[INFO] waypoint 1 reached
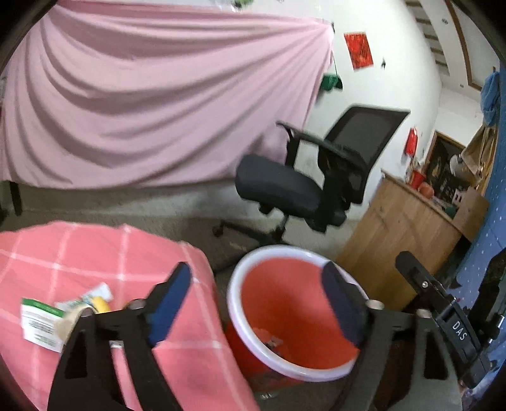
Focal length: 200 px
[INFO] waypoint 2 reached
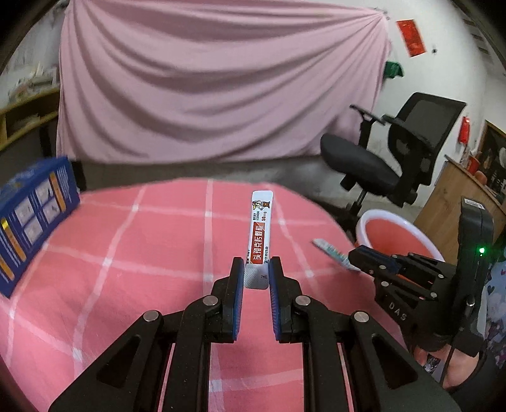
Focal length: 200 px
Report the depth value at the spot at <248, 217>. Roughly 26.3 centimetres
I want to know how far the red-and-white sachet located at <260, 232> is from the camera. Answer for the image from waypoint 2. Roughly 13.2 centimetres
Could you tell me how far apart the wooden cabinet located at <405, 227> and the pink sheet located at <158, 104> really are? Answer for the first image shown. Roughly 112.4 centimetres
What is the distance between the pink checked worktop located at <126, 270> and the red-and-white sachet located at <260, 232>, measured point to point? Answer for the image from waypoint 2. Roughly 13.1 centimetres
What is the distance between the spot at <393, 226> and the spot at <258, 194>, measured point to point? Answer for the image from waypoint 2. Roughly 42.4 centimetres
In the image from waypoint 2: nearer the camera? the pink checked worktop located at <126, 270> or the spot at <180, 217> The pink checked worktop located at <126, 270>
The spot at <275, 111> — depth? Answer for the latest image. Roughly 88.6 centimetres
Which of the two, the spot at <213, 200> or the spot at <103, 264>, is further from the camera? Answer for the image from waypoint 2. The spot at <213, 200>
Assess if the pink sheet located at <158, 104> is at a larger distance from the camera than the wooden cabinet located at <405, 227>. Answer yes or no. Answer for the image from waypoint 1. Yes
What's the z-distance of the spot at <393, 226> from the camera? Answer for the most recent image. Roughly 39.3 centimetres
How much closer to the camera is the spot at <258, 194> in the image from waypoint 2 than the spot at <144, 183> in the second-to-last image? 71.2 centimetres
